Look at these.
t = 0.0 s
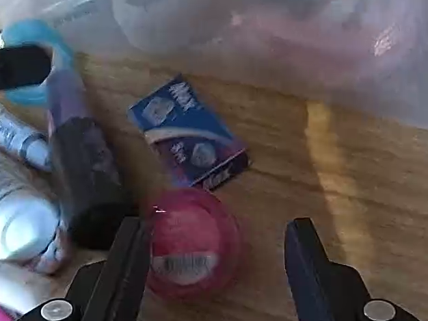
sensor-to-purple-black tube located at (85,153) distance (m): 0.14
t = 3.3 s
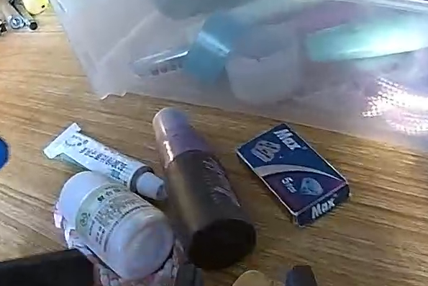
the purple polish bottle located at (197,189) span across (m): 0.03
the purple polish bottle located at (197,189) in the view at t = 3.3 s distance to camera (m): 0.16
